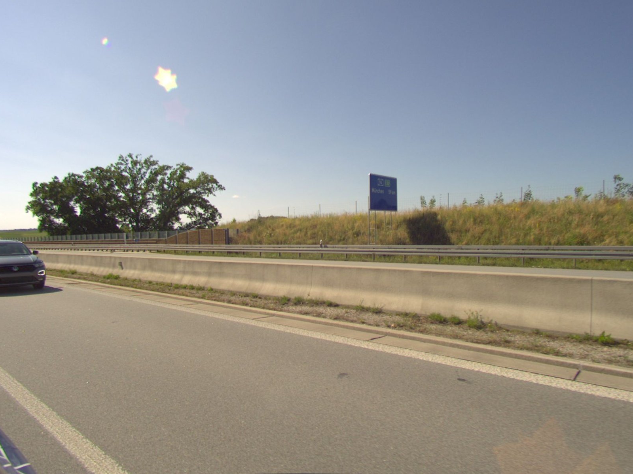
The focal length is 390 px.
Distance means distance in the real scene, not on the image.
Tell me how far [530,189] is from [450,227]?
9.22 m

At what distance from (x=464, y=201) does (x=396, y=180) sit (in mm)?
6828

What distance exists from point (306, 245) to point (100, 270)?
17905 millimetres

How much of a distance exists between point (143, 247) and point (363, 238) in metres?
24.6

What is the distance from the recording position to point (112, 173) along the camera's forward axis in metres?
73.1

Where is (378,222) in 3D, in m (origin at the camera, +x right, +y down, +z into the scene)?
(4.59, -1.03, 29.66)

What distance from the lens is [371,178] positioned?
26207 mm

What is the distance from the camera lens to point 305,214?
36.3 meters

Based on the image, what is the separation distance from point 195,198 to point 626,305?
67.3 m

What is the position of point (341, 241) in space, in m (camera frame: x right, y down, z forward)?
(1.85, 0.35, 29.50)

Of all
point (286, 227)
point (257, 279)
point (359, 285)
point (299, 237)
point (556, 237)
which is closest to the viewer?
point (359, 285)

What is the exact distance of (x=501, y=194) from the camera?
30.2m

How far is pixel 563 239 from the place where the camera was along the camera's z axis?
67.8ft

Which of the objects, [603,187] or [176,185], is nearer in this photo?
[603,187]

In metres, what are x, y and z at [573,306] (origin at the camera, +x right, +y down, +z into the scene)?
(3.53, 0.93, 5.55)

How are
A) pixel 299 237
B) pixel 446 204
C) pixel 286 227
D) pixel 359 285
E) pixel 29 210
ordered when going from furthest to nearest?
pixel 29 210 → pixel 286 227 → pixel 299 237 → pixel 446 204 → pixel 359 285

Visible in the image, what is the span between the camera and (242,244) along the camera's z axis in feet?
116

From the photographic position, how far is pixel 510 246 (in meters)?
18.8

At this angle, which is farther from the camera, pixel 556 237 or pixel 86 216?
pixel 86 216

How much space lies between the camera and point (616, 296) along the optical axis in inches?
207

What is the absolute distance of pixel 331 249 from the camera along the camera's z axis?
25201 mm

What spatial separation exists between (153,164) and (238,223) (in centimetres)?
4062

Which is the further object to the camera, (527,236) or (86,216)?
(86,216)
